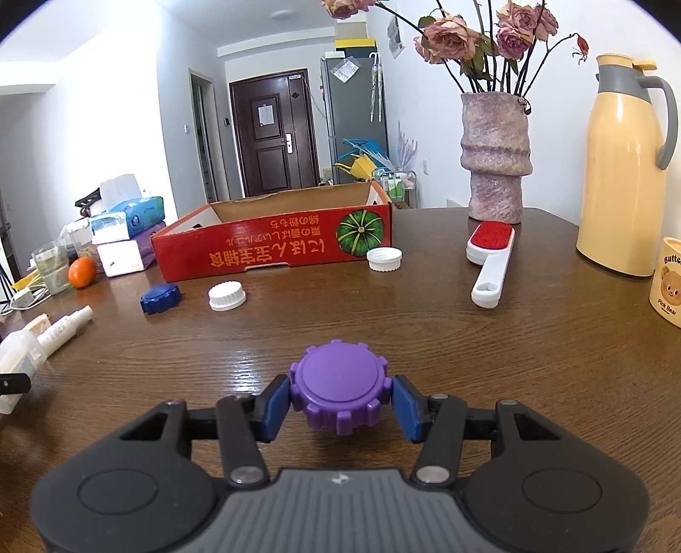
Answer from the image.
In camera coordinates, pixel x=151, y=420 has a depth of 7.4 centimetres.
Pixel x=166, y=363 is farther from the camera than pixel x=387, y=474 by 19.0 centimetres.
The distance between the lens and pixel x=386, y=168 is 219.6 centimetres.
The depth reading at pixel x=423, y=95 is 150.8 centimetres.
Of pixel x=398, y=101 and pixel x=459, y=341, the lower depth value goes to pixel x=459, y=341.
